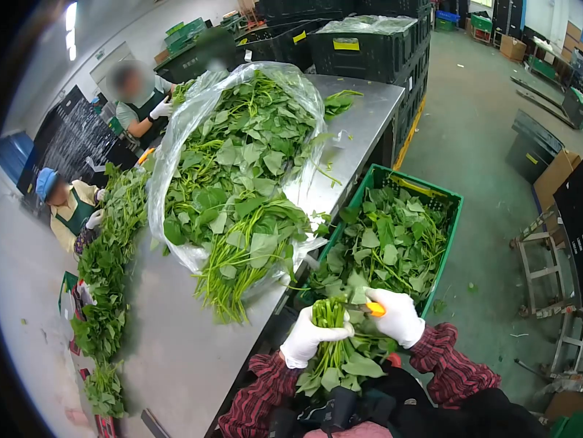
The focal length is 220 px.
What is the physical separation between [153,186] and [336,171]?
0.541 m

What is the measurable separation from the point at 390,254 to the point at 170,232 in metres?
0.653

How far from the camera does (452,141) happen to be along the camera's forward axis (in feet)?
4.636

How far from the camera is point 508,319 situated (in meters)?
0.761

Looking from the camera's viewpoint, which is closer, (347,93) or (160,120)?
(347,93)

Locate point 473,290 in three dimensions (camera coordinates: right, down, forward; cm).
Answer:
(110.0, 43.9, 98.0)

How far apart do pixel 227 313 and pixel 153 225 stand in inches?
13.90

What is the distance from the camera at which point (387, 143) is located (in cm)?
102.9

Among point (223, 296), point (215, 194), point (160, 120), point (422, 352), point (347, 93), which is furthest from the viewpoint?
point (160, 120)

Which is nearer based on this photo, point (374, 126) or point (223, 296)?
point (223, 296)

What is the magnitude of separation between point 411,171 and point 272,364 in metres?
1.536

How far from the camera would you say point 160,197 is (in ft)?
1.912

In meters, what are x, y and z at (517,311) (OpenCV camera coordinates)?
(1.368, 0.570, 0.750)

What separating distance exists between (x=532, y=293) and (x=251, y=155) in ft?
5.363

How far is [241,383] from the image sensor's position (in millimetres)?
428

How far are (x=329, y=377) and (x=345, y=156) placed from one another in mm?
558

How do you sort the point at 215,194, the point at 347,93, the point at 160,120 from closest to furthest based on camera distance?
the point at 215,194
the point at 347,93
the point at 160,120

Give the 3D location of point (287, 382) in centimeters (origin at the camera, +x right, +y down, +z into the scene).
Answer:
(-1.8, 26.2, 29.4)

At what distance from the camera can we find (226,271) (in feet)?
1.480

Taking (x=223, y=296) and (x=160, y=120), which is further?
(x=160, y=120)

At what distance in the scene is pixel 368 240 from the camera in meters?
0.674

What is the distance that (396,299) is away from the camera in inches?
12.31

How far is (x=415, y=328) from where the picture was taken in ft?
0.935
